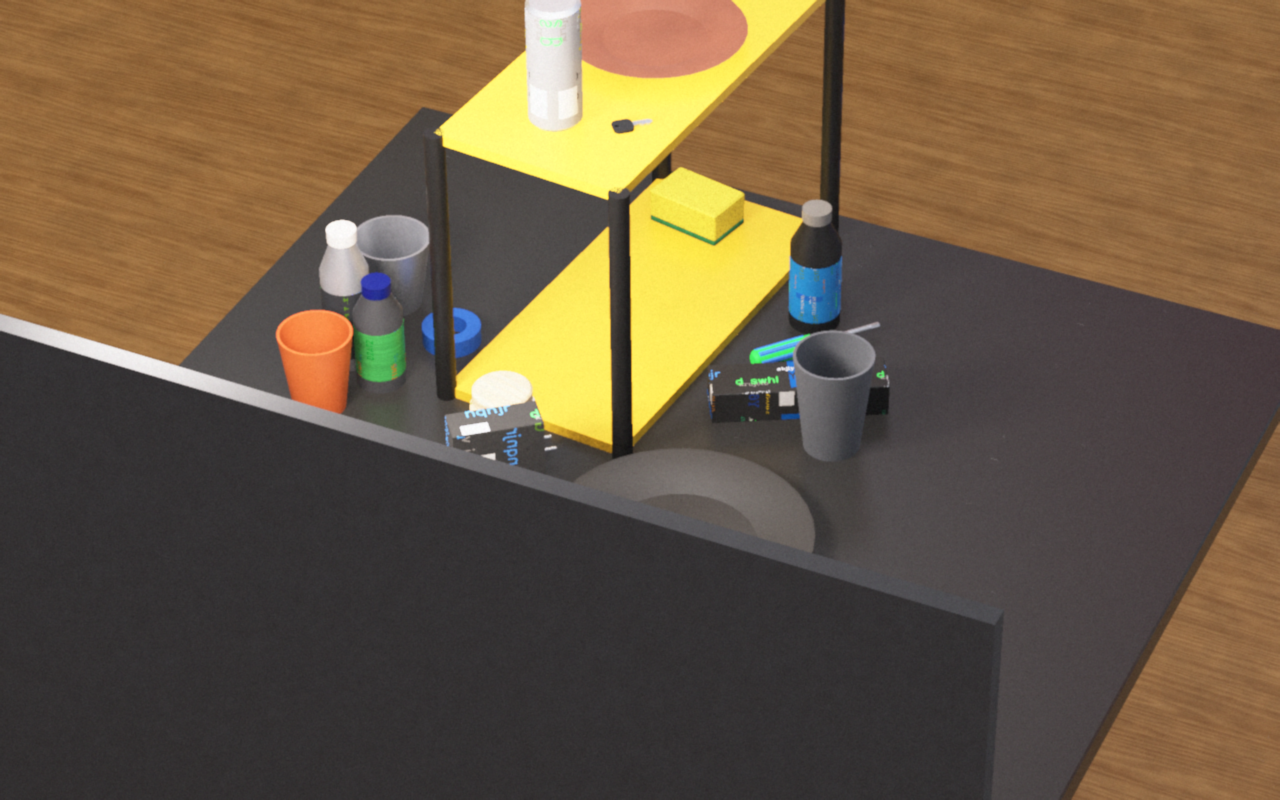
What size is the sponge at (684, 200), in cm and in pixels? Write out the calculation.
Actual span ≈ 10.2 cm
Edge pixels: (652, 188), (741, 224)
Span in the image = √((741 − 652)² + (224 − 188)²) = 96 px
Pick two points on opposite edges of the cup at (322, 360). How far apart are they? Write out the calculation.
Actual span ≈ 6.8 cm
Edge pixels: (281, 357), (349, 363)
Span in the image = √((349 − 281)² + (363 − 357)²) = 68 px
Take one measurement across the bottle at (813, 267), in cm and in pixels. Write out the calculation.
Actual span ≈ 5.2 cm
Edge pixels: (790, 267), (841, 267)
Span in the image = 841 − 790 = 51 px
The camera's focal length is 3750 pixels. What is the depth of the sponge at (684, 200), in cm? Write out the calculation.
Distance from the camera = focal length × actual span / span in the image = 3750 × 10.2 / 96 = 398.4 cm
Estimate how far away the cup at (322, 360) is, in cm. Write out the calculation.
Distance from the camera = focal length × actual span / span in the image = 3750 × 6.8 / 68 = 375.0 cm
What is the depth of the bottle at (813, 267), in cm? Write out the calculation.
Distance from the camera = focal length × actual span / span in the image = 3750 × 5.2 / 51 = 382.4 cm
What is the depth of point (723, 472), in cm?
368.3
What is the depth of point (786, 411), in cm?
376.3
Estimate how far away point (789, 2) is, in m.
3.796
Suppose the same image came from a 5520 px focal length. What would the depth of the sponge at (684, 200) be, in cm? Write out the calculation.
Distance from the camera = focal length × actual span / span in the image = 5520 × 10.2 / 96 = 586.5 cm
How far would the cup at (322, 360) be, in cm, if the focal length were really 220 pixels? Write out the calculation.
Distance from the camera = focal length × actual span / span in the image = 220 × 6.8 / 68 = 22.0 cm
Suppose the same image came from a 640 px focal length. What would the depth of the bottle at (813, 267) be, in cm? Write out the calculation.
Distance from the camera = focal length × actual span / span in the image = 640 × 5.2 / 51 = 65.3 cm
